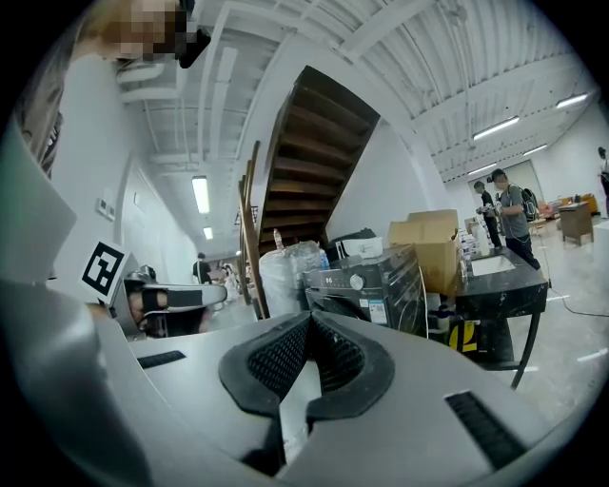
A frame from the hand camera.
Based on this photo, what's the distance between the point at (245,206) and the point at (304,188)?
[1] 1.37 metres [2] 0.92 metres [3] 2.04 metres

[2]

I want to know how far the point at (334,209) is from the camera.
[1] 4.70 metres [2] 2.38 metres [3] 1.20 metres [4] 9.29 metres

[2]

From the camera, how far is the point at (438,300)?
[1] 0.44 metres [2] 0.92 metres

[2]

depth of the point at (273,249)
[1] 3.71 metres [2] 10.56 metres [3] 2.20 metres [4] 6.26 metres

[3]

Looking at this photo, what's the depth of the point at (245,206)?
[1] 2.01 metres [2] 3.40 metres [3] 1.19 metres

[1]

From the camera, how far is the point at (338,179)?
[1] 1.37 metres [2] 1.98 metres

[2]

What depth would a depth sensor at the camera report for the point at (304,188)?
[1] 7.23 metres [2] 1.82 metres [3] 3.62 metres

[2]

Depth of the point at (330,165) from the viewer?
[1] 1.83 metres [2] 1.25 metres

[1]

